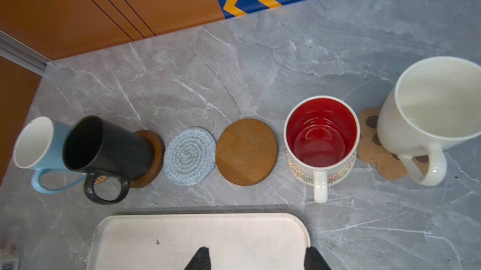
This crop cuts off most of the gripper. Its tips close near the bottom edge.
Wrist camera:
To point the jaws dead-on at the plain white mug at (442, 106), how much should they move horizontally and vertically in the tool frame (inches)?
8.4 inches right, 1.1 inches up
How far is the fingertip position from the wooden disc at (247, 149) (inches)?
9.2 inches
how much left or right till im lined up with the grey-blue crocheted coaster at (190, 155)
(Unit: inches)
4.9 inches left
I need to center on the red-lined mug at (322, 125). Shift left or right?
Right
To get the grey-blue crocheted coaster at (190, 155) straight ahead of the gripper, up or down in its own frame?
Down
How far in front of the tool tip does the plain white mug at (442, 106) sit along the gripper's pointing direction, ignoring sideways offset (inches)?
6.1 inches
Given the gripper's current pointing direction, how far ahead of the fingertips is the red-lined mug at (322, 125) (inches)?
8.0 inches
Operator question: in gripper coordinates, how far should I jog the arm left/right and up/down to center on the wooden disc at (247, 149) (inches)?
0.7 inches left, 2.3 inches down
